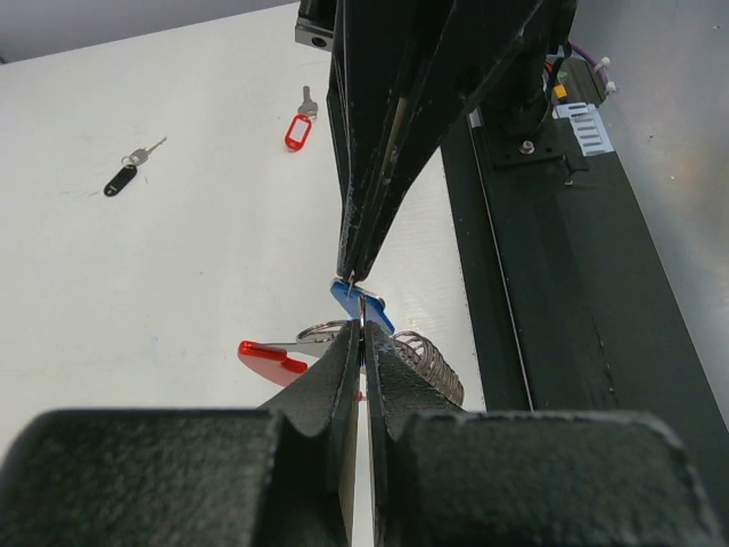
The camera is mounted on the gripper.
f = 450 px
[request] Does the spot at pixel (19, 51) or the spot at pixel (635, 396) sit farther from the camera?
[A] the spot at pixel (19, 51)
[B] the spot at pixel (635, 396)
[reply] A
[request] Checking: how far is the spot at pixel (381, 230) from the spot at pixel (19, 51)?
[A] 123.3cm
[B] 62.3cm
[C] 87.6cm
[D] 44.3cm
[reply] C
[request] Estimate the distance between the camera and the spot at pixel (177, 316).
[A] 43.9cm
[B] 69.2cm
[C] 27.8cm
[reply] A
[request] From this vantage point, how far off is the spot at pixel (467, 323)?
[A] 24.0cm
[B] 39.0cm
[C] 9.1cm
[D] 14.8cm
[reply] B
